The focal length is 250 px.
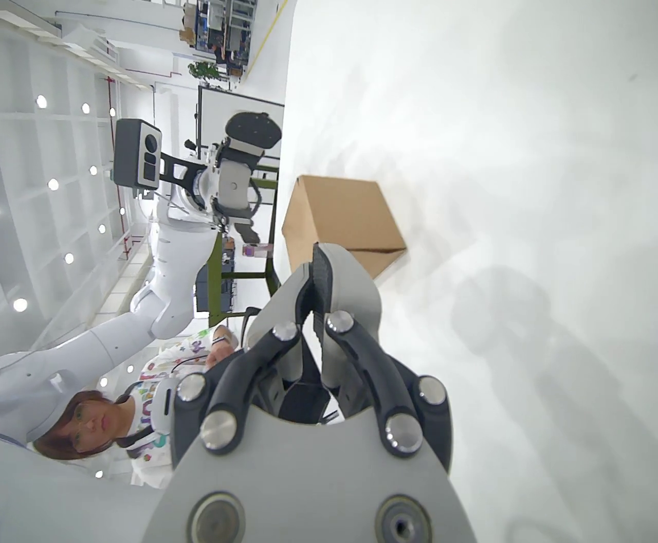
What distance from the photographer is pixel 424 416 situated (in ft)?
0.205

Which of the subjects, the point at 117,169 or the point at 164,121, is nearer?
the point at 117,169

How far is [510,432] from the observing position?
129 millimetres

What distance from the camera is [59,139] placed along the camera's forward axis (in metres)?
4.085

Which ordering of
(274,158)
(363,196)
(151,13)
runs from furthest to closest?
(151,13) → (274,158) → (363,196)

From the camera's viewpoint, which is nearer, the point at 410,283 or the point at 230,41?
the point at 410,283

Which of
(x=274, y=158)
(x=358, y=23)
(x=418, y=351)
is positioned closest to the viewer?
(x=418, y=351)

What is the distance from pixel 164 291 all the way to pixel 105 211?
22.669 ft

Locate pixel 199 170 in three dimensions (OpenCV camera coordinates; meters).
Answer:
(-0.167, -0.117, 0.331)

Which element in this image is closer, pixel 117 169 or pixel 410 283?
pixel 410 283

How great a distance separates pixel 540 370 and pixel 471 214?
0.095 m

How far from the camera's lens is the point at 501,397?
0.135m

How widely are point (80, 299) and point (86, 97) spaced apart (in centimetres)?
412.6

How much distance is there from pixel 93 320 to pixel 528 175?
22.213 feet

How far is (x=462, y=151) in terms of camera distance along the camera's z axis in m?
0.156

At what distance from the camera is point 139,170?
0.785 feet

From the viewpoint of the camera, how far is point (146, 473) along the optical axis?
0.652 m

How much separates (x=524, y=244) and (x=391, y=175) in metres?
0.131

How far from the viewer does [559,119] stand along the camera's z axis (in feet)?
0.345

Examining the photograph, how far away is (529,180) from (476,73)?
7.8 centimetres

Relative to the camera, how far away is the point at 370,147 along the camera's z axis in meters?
0.257

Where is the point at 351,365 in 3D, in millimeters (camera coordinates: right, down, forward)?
(10, 35, 78)

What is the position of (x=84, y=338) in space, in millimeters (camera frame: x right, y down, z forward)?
(-438, 151, 423)
